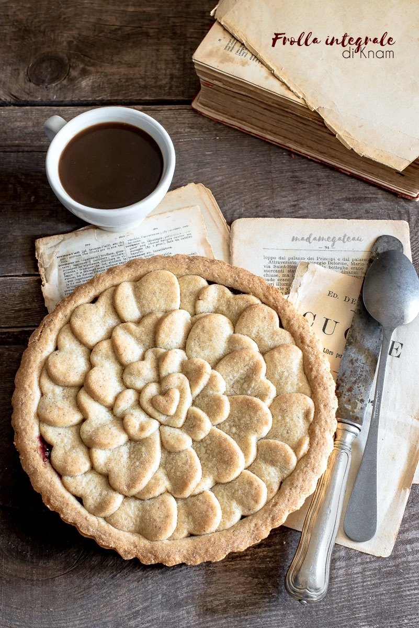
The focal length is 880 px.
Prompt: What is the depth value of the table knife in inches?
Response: 22.3 inches

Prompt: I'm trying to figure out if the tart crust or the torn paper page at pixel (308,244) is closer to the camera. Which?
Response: the tart crust

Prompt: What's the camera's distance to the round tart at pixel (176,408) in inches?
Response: 21.7 inches

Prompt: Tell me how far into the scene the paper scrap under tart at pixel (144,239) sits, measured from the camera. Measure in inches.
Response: 25.7 inches

